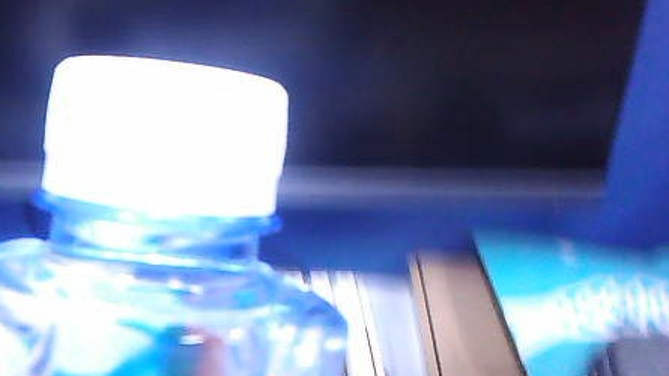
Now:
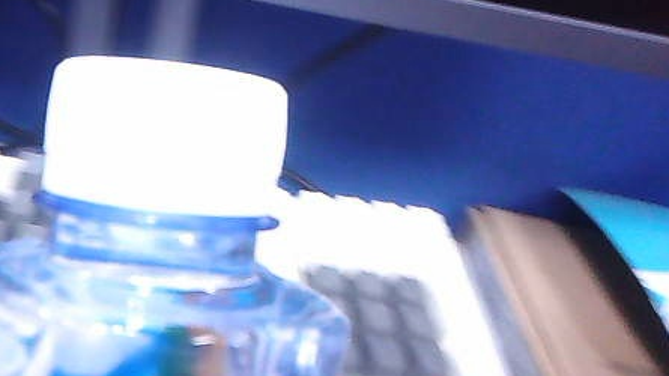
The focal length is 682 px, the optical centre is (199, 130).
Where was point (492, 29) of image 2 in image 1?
[322, 194]
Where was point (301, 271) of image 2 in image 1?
hidden
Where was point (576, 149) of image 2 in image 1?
[476, 212]
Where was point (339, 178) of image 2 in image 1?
[309, 255]
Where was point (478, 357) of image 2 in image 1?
out of view
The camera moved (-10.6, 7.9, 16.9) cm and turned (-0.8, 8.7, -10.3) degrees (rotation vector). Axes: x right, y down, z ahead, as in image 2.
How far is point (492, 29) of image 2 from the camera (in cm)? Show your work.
Same point in image 1: (322, 194)
Lens distortion: small
Corrected for the turn = (322, 194) rotated by (0.8, -8.7, 10.3) degrees = (205, 195)
Shift in x = 205 − 492 = -287 px
Pixels from centre = 205 − 199 = 6 px
Depth = (focal length × move right − pixels from centre × move ahead) ÷ shift = (682 × (-10.6) − 6 × 16.9) ÷ (-287) = (-7229.2 − 101.4) ÷ (-287) = -7330.6 ÷ (-287) = 25.5 cm
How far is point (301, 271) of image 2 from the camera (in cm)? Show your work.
Same point in image 1: hidden, so can't triangulate
Depth by eye ≈ 32.0 cm
